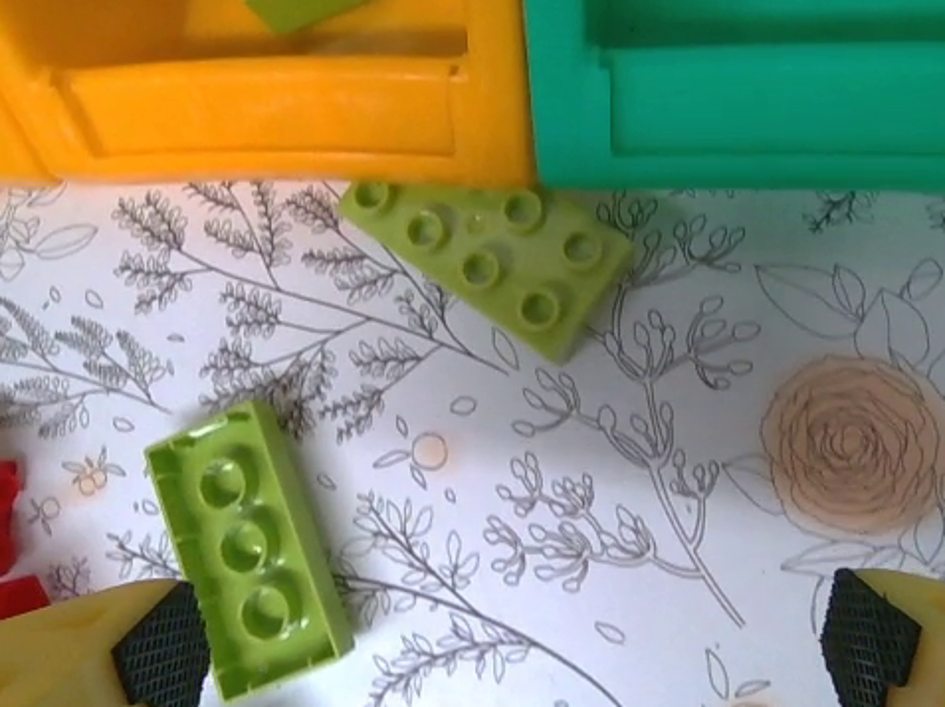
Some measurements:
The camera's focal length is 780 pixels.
Prompt: Which side edge of the image, right or left, would the narrow lime lego at <246, 547> reach first if pushed sideways along the shortest route out?
Response: left

Prompt: If the picture were gradually cropped from its left side, which of the flat lime lego at <484, 262> or the narrow lime lego at <246, 547> would survive longer?
Response: the flat lime lego

